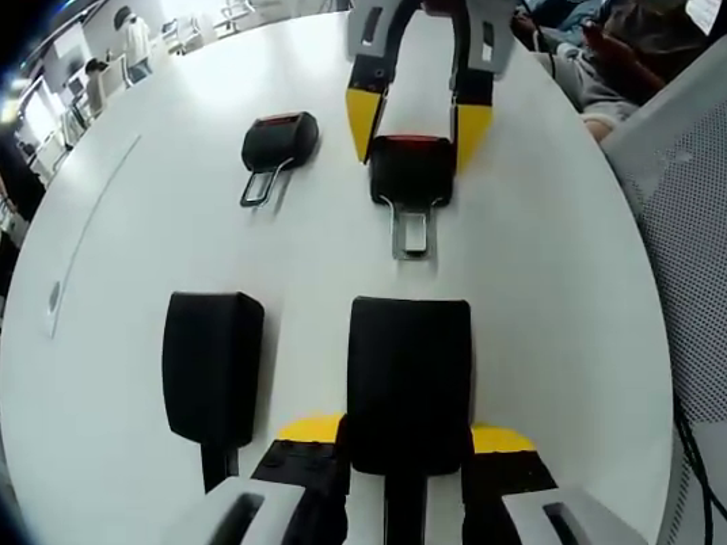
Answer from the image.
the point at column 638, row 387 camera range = 102 mm
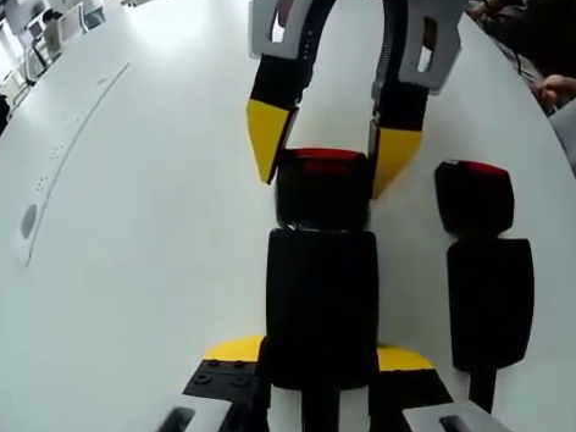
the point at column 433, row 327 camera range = 117 mm
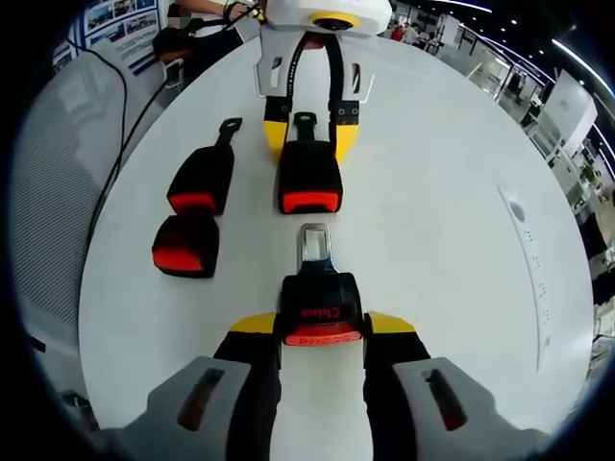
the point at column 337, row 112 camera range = 155 mm
